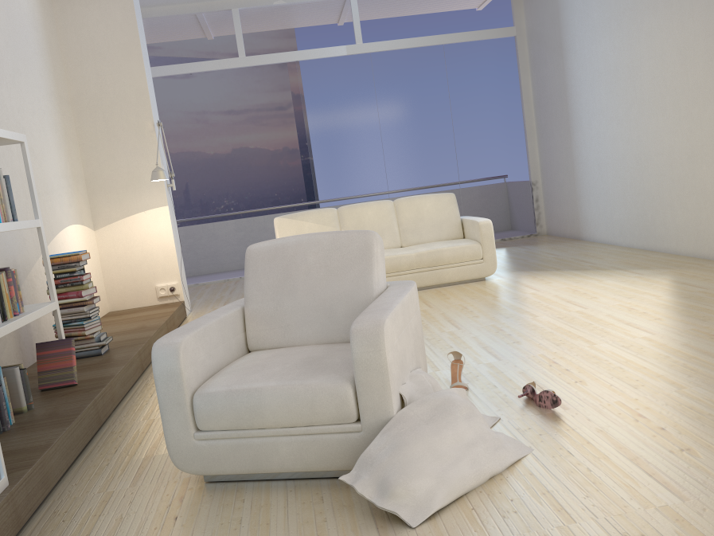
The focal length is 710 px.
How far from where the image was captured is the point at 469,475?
2.33 metres

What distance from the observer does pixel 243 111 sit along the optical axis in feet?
50.1

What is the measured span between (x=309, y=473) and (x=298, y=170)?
14.1 m

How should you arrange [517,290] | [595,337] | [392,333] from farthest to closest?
[517,290] > [595,337] > [392,333]

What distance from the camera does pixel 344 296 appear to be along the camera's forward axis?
120 inches

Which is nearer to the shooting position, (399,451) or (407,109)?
(399,451)

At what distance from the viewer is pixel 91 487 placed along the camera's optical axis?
285 centimetres

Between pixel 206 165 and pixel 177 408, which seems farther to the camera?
pixel 206 165

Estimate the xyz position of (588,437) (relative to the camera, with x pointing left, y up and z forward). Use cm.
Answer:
(-87, -64, 263)

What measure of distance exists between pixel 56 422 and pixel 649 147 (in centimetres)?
581

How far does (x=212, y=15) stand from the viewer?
9416 millimetres

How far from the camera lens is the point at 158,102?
13827 mm

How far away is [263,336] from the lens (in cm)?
315

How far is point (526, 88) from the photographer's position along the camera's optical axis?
9.62m

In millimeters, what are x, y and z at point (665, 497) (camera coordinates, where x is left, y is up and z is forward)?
(-929, -691, 2102)

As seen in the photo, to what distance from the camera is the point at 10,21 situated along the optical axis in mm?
5319

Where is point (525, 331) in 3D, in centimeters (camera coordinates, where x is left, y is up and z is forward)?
(-106, -40, 441)

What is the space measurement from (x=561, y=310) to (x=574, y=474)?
8.73 ft

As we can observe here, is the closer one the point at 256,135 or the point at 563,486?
the point at 563,486

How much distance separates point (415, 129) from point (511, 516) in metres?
7.89

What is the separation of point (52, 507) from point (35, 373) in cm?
195

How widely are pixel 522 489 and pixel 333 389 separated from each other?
2.38 ft

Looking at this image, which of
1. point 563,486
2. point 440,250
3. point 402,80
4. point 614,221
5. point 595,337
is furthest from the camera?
point 402,80
